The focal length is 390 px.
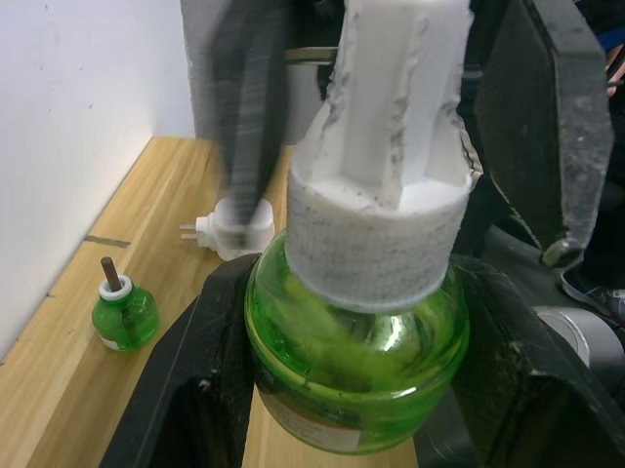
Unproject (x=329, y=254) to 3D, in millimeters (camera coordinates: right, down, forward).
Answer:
(2, 3, 55)

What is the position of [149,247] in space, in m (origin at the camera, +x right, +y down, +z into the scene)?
(-0.156, 0.013, 0.370)

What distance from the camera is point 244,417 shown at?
6.9 centimetres

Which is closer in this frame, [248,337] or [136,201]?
[248,337]

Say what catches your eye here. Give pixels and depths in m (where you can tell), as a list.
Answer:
- mosquito repellent heater (235, 227)
- new green bottle (356, 362): 0.061 m
- old bottle (123, 314): 0.268 m

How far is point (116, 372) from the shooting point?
275mm

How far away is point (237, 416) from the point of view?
65mm

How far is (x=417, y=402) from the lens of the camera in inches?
2.57

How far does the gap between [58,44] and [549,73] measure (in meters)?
0.387

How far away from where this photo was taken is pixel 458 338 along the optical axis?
0.221ft

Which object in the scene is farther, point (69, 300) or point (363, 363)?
point (69, 300)

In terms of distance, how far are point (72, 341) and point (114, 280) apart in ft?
0.260

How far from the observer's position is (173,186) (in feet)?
1.482

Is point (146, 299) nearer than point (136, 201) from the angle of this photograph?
Yes

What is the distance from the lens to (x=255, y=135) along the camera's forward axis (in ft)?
0.219

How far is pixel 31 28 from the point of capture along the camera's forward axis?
29.2cm

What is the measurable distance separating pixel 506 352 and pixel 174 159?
501mm

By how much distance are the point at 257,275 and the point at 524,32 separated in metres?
0.066
